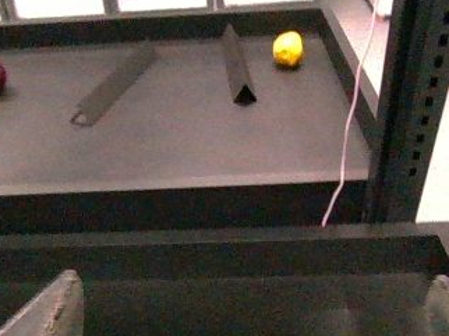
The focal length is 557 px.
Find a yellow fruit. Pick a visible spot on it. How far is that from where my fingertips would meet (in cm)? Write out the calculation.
Where the fingertips would meet: at (249, 294), depth ≈ 10.0 cm
Yellow fruit: at (287, 46), depth ≈ 124.1 cm
Ahead = object depth - fingertip depth = 124.1 - 10.0 = 114.1 cm
Right of the fingertips ≈ 17.6 cm
Down from the fingertips ≈ -29.8 cm
Distance = √(ahead² + right² + down²) = √(114.1² + 17.6² + (-29.8)²) = 119.2 cm
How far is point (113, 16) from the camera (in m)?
1.398
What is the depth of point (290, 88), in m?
1.169
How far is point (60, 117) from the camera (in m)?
1.120
